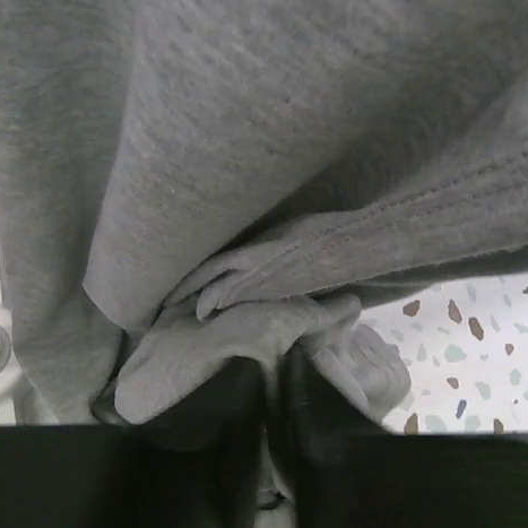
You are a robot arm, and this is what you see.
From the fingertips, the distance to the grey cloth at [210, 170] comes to 80 mm.
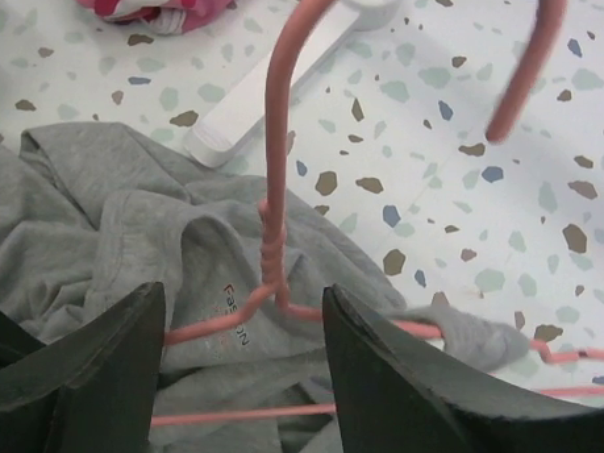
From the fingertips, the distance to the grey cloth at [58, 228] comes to 201 mm.
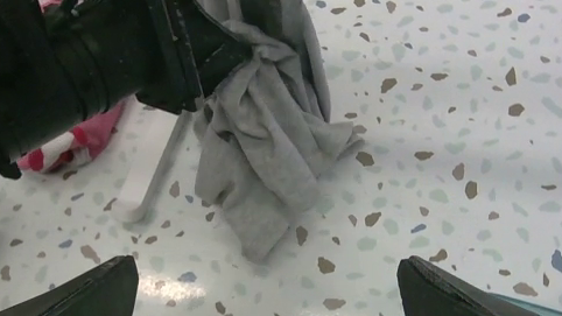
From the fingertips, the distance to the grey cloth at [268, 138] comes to 272 mm.
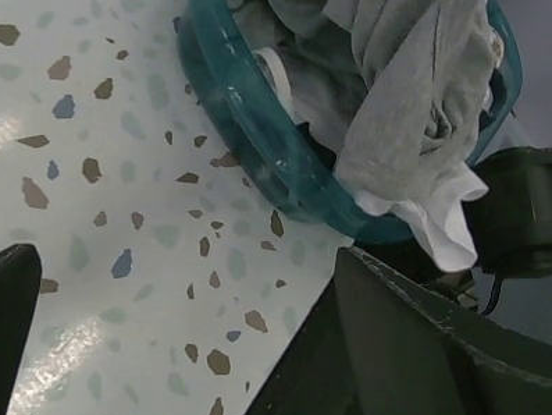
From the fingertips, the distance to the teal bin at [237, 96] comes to 190 mm.
